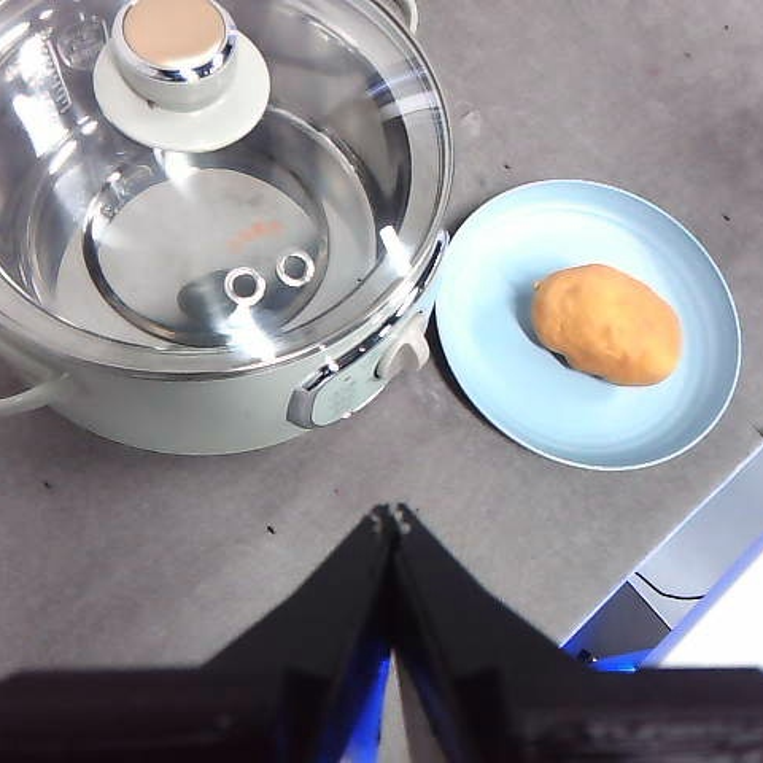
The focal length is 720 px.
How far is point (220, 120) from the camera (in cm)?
29.7
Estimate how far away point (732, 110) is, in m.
0.561
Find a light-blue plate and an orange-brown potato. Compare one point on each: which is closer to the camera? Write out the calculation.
Light-blue plate: pixel (496, 301), depth ~ 47.0 cm
Orange-brown potato: pixel (604, 325), depth ~ 42.5 cm
Compare the depths: 42.5 < 47.0
Answer: orange-brown potato
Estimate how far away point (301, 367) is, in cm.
31.0
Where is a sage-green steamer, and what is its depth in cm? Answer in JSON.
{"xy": [170, 406], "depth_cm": 31.8}
